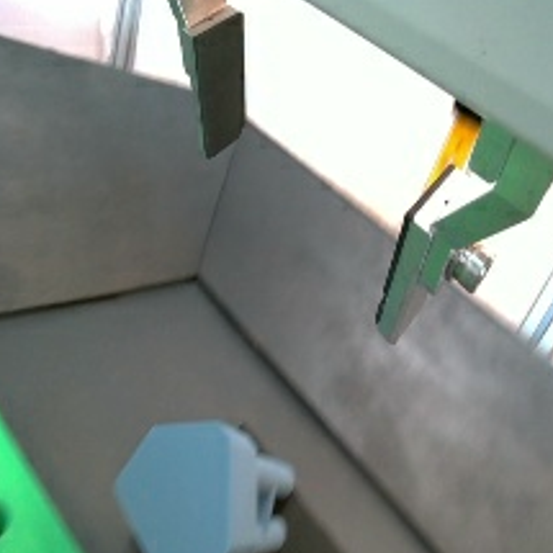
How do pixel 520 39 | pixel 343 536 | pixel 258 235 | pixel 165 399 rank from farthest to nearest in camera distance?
pixel 258 235, pixel 165 399, pixel 343 536, pixel 520 39

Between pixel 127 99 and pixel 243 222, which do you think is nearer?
pixel 127 99

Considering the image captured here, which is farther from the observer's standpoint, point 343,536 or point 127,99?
point 127,99

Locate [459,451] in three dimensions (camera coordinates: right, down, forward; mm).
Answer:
(190, 137, 414)

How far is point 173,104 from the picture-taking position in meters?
0.553

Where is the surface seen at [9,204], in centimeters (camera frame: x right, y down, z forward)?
(-25.8, -5.2, 38.5)

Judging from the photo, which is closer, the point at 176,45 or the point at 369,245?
the point at 369,245

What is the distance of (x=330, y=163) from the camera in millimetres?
669

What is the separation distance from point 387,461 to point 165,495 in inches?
11.46

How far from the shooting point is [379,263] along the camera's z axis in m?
0.514

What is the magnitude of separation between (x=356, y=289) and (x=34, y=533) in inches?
15.14

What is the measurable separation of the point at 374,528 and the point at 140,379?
0.254 m

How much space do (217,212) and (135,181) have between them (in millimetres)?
132

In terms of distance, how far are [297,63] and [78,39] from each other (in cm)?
56.3

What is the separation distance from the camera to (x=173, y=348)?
1.467 feet

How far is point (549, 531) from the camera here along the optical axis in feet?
1.229

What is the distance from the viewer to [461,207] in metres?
0.094

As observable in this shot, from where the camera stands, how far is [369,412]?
44.4 cm

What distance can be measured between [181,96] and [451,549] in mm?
525

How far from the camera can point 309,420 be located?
455mm

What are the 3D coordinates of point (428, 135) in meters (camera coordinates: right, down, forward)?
(0.215, -0.151, 0.577)

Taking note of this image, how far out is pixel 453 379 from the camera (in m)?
0.443

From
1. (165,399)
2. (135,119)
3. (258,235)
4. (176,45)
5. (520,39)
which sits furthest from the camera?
(176,45)
